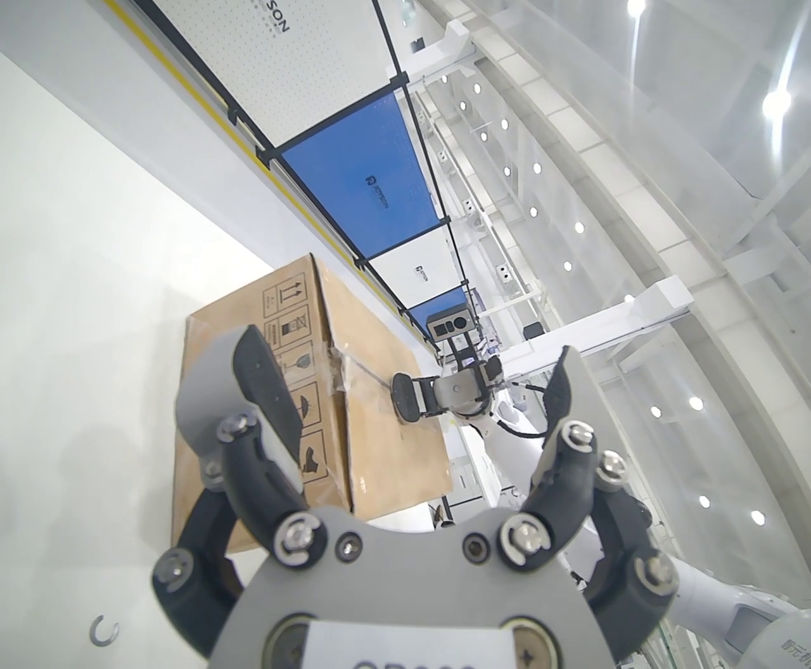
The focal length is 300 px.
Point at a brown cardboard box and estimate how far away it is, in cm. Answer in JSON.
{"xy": [372, 465], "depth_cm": 24.1}
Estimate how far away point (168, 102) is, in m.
1.380
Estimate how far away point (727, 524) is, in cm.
437.7
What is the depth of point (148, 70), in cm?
129.9
